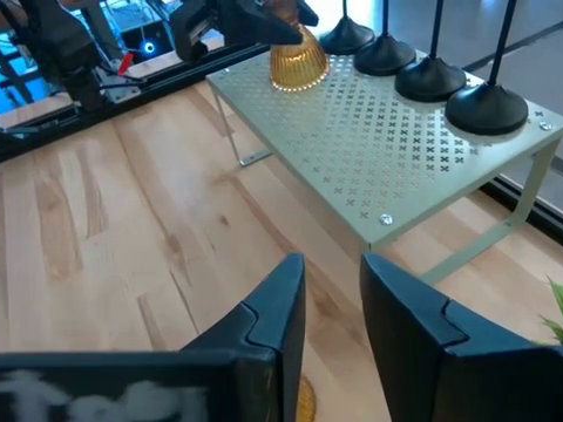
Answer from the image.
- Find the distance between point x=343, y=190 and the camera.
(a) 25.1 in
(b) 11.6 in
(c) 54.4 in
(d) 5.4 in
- (b)
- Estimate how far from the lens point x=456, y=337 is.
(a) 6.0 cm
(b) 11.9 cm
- (a)
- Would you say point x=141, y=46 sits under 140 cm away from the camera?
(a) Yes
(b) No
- (b)
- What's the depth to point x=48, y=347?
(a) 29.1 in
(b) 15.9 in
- (b)
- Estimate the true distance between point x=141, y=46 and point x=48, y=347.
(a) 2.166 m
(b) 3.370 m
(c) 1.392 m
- (a)
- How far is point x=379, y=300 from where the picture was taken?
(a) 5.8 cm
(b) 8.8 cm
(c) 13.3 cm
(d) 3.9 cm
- (b)
